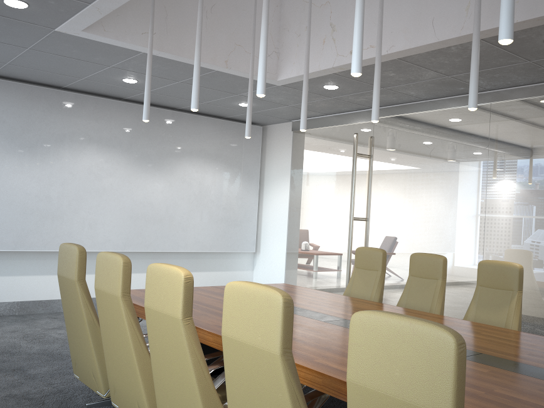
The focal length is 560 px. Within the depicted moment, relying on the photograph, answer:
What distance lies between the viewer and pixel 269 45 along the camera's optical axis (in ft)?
23.8

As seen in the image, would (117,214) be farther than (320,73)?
Yes

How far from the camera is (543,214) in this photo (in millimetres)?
6664

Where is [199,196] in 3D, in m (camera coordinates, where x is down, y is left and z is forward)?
(-0.14, 1.32, 10.12)

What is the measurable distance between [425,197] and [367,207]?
1103mm

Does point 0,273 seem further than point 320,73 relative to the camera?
Yes

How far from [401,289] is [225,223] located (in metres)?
3.70

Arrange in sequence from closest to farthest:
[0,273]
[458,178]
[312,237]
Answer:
[458,178] → [0,273] → [312,237]

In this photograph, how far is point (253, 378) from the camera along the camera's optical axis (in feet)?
8.01

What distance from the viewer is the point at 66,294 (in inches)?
172

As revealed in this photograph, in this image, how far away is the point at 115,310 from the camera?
11.8ft

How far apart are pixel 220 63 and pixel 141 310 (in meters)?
3.42

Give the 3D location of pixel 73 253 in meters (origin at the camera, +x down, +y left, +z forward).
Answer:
(0.37, 1.50, 4.20)

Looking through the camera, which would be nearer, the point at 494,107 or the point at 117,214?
the point at 494,107

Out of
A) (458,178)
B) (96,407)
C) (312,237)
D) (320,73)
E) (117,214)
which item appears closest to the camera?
(96,407)

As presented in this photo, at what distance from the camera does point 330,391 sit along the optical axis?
2.88 metres

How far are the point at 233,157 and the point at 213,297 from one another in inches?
217

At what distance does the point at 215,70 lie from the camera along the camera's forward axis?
7.05m

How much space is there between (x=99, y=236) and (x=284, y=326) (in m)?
7.27

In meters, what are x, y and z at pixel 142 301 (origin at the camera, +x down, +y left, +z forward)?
(0.85, 1.13, 4.87)

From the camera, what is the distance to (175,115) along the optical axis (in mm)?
9782

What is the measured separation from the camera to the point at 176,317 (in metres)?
2.93

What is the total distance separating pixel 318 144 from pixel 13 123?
4899 millimetres
